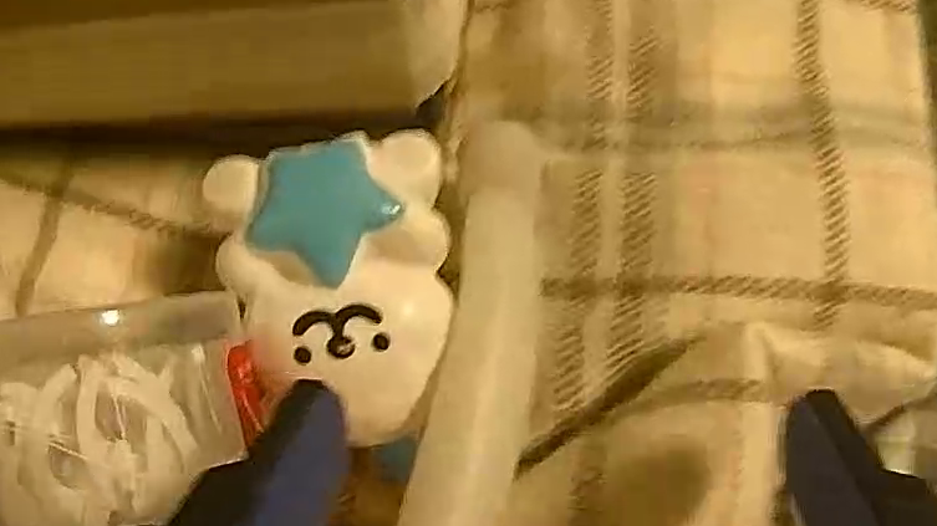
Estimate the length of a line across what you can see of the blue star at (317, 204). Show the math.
Real size: about 2.5 cm
Endpoints: (277, 251), (364, 151)
Apparent size = sqrt((364 - 277)^2 + (251 - 151)^2) = 133 px
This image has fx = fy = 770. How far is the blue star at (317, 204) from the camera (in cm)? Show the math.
Depth = focal length * real size / apparent size = 770 * 2.5 / 133 = 14.5 cm
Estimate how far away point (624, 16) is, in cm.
20.2
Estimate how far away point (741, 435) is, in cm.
13.6
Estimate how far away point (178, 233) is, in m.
0.177
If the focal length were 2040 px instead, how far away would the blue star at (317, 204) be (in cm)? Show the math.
Depth = focal length * real size / apparent size = 2040 * 2.5 / 133 = 38.3 cm
